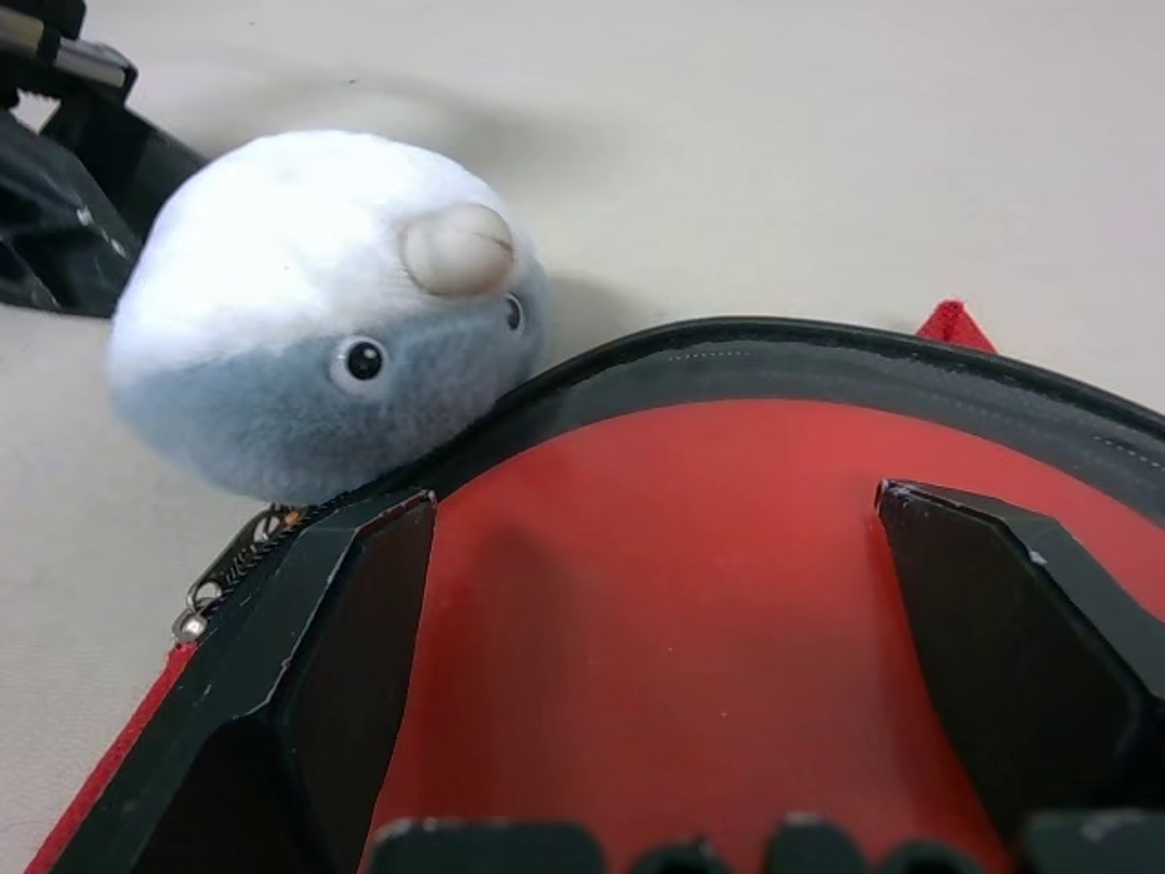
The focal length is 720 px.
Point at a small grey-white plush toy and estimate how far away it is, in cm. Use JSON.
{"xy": [330, 308], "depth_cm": 11.4}
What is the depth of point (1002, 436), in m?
0.123
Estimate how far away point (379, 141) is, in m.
0.136
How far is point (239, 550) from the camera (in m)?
0.119
